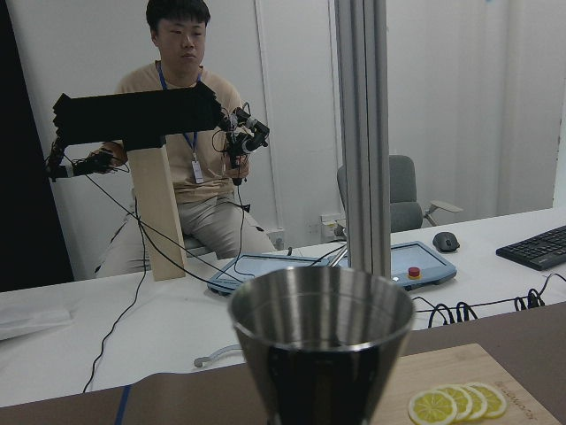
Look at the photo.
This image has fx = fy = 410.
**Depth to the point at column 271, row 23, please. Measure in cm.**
232.0 centimeters or so.

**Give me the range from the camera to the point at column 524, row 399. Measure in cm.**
Around 51.9 centimeters.

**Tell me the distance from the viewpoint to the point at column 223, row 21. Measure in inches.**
It's roughly 89.6 inches from the lens.

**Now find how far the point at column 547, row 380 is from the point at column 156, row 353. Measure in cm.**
Roughly 72.5 centimeters.

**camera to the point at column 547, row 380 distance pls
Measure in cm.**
It's about 56.8 centimeters away.

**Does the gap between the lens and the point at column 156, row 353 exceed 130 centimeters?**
Nope

